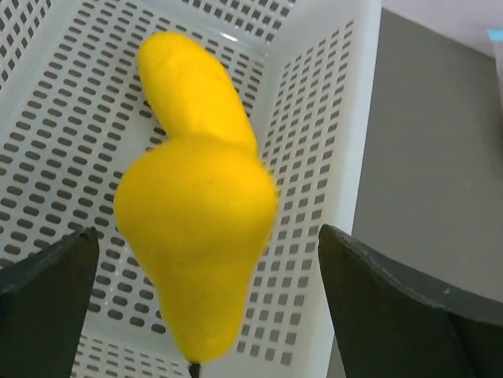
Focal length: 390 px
In the pointing direction, the distance still to close between the jaws and the yellow pear @ (199, 235) is 3.0cm.
Lining my fingers up with the yellow pear @ (199, 235) takes a sideways move of 0.4cm left.
